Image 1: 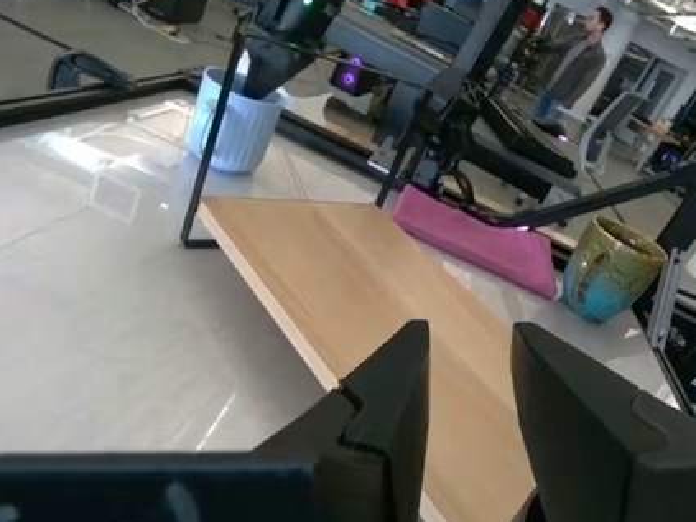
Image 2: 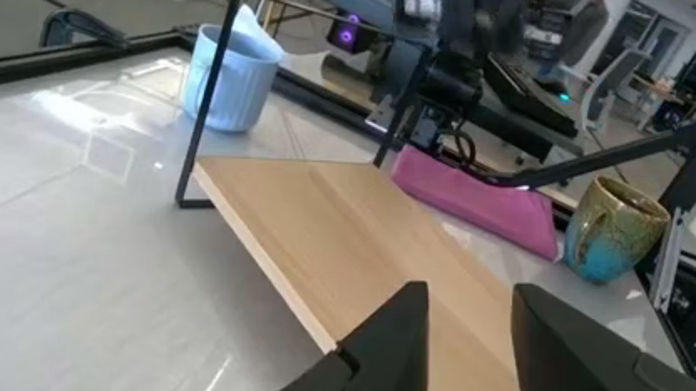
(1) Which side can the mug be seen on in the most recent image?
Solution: right
